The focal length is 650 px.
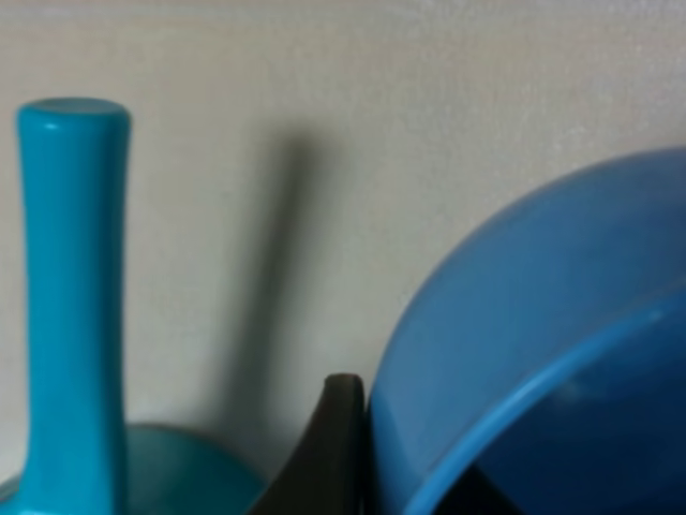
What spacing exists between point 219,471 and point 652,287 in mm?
156

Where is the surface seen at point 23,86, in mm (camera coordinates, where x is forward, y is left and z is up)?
(203, 101, 54)

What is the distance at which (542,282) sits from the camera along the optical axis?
3.02 inches

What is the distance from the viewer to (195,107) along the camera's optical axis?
19.9cm

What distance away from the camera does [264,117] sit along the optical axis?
197mm

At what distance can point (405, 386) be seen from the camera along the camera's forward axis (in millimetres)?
89

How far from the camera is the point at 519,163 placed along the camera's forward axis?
0.191 metres

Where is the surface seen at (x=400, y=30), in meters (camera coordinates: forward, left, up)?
(0.191, -0.015, 0.068)

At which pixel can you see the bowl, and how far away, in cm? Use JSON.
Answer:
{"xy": [557, 343], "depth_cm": 6.8}

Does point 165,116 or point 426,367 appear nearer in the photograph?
point 426,367

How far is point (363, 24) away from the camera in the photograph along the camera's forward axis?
0.629 ft

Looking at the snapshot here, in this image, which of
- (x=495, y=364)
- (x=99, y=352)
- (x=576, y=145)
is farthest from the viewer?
(x=576, y=145)

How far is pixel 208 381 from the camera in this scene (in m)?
0.206

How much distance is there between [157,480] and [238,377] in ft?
0.132

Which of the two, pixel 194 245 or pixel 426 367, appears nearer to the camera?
pixel 426 367

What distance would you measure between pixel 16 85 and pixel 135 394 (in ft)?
0.338

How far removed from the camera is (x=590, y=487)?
138 millimetres
